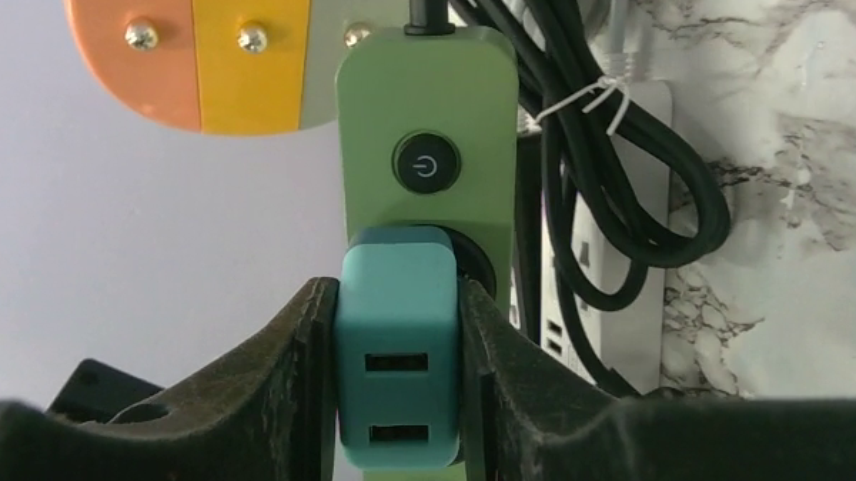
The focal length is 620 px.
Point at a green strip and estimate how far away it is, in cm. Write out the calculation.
Position in the image: (428, 102)
Edges: (343, 163), (514, 169)
Span in pixels = sqrt((514 - 343)^2 + (169 - 163)^2) = 171 px
Actual span: about 4.2 cm
Distance = focal length * actual span / span in pixels = 620 * 4.2 / 171 = 15.2 cm
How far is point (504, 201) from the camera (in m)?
0.153
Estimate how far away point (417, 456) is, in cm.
13.4
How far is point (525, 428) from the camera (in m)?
0.063
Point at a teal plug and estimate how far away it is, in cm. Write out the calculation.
Position in the image: (395, 350)
Edges: (395, 225), (398, 468)
Span in pixels = sqrt((398 - 395)^2 + (468 - 225)^2) = 243 px
Actual span: about 5.4 cm
Distance = focal length * actual span / span in pixels = 620 * 5.4 / 243 = 13.8 cm
